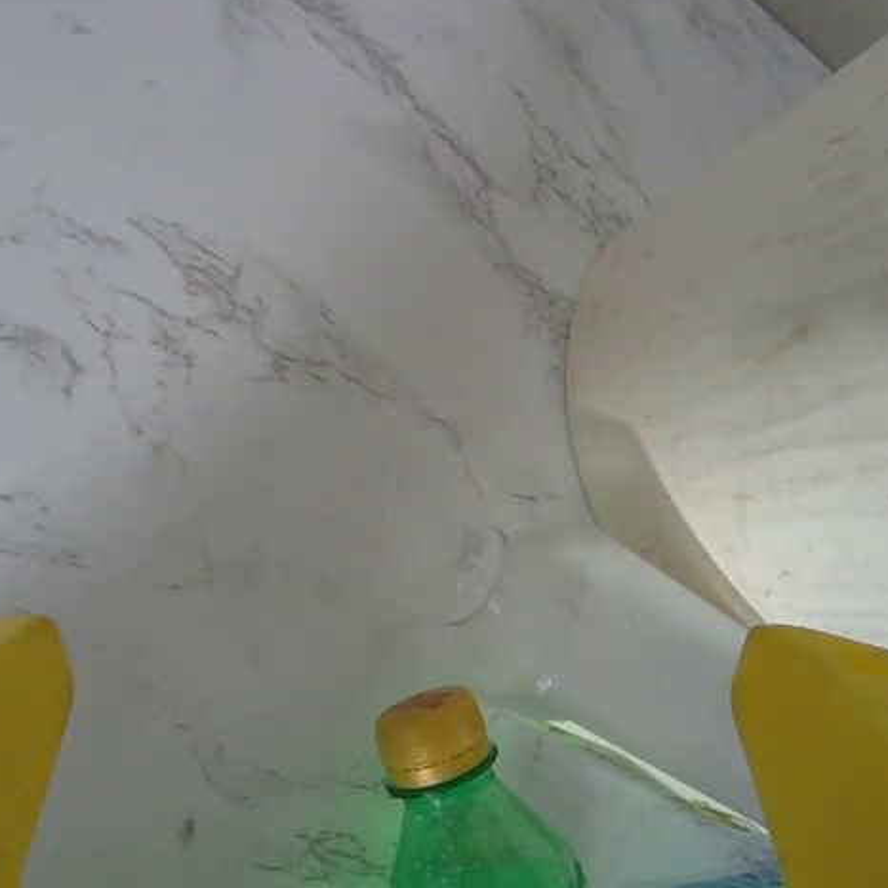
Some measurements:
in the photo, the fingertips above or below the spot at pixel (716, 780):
Above.
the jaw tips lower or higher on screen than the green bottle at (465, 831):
Higher.
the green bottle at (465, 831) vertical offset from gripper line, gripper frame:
Down 11.5 cm.
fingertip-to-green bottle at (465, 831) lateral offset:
Right 1.7 cm.
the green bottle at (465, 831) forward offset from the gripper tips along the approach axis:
4.9 cm.
